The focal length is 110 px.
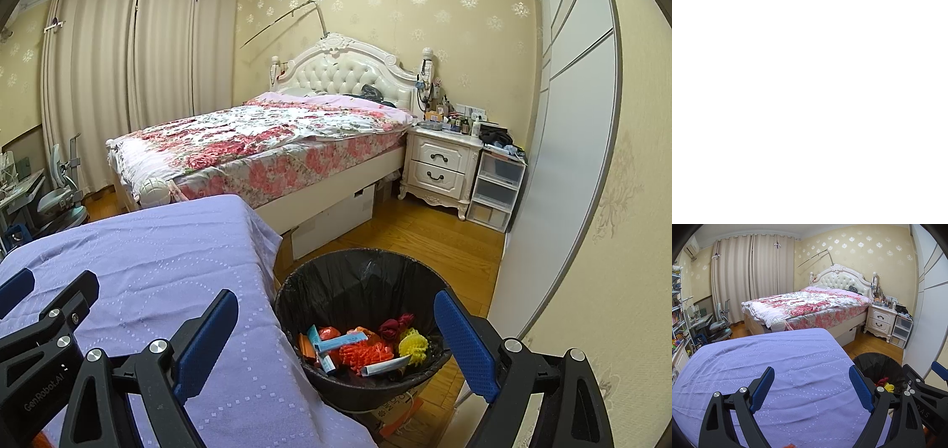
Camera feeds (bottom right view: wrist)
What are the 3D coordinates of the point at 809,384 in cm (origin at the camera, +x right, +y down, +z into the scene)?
(-0.5, 10.6, 23.3)

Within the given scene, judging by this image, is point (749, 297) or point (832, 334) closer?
point (832, 334)

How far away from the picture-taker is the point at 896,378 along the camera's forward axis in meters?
0.341

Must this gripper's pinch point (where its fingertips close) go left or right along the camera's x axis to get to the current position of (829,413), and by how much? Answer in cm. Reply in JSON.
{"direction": "right", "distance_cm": 3.5}

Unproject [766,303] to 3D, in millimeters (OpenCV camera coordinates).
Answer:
(-524, -425, 1110)

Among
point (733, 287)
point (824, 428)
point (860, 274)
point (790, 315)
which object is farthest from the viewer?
point (733, 287)

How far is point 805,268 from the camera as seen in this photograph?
2.814 meters

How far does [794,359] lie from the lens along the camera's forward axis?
31.6cm

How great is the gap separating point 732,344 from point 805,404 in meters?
0.406

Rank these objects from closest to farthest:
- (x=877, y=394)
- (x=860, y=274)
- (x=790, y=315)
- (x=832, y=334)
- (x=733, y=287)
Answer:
1. (x=877, y=394)
2. (x=790, y=315)
3. (x=832, y=334)
4. (x=860, y=274)
5. (x=733, y=287)

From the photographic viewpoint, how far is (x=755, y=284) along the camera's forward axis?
223.9 cm

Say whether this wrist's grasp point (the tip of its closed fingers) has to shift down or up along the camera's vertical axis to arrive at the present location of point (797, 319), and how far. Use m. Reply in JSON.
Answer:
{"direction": "up", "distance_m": 0.183}

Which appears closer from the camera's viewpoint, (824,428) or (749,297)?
(824,428)

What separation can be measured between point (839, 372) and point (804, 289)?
2.570 m

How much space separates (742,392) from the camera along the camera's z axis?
0.058 metres

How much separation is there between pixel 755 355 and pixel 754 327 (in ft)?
3.917

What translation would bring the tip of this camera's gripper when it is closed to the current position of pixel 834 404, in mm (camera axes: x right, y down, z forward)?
(47, 99, 55)

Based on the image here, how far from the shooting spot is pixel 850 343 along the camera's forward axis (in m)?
1.542

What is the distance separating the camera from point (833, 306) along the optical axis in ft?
3.316

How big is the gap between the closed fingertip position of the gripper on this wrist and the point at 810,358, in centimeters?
18.9

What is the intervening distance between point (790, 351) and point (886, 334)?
178.1cm

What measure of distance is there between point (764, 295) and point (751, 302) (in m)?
1.539

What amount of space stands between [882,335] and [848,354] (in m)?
0.841

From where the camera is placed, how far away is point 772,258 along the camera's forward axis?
86.66 inches

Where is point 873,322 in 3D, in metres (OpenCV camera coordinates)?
(1.084, -0.299, 1.601)

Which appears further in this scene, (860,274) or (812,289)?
(812,289)

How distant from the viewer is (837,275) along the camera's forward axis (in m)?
2.122
